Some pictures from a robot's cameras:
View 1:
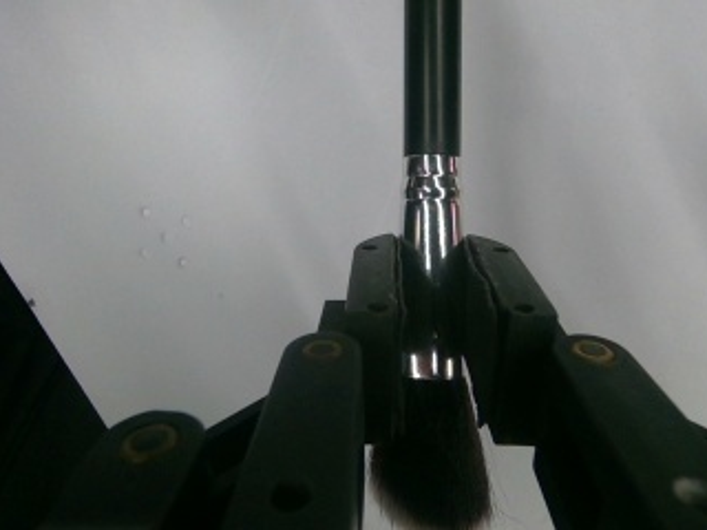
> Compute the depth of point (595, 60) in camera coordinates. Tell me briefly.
From the viewpoint of this photo, point (595, 60) is 16.6 centimetres away.
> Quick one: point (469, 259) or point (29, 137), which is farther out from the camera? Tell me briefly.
Of point (29, 137) and point (469, 259), the one farther from the camera is point (29, 137).
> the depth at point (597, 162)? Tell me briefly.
Relative to the camera, point (597, 162) sits at a depth of 17.0 centimetres.
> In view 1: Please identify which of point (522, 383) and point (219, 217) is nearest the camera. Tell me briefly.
Between point (522, 383) and point (219, 217), the one that comes first in depth is point (522, 383).
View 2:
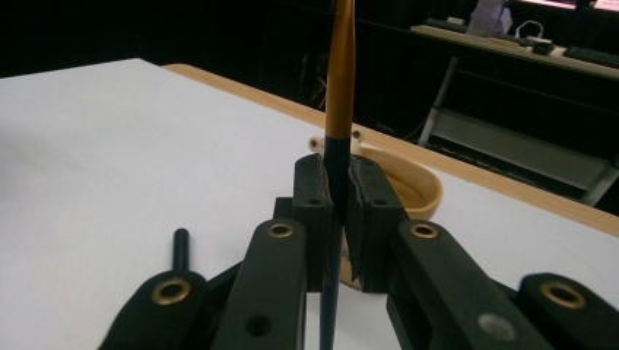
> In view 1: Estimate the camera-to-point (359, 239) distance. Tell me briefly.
The z-distance from the camera to point (359, 239) is 17.6 centimetres.
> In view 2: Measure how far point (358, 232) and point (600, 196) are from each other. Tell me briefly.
The vector from point (358, 232) to point (600, 196) has a length of 169.1 centimetres.
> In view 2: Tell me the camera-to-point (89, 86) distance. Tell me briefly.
Looking through the camera, point (89, 86) is about 45.4 centimetres away.
